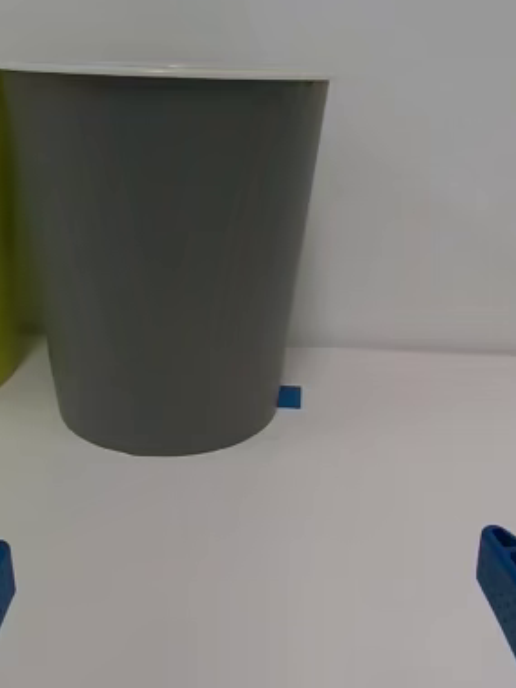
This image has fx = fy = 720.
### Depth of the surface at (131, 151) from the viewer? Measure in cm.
Around 36.3 centimetres.

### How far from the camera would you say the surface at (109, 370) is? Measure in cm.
Around 43.0 centimetres.

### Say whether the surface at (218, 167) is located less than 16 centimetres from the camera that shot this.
No.

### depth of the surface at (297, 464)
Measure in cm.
Around 45.3 centimetres.

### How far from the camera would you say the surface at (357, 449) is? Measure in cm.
Around 47.4 centimetres.

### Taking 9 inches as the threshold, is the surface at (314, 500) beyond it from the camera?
Yes.

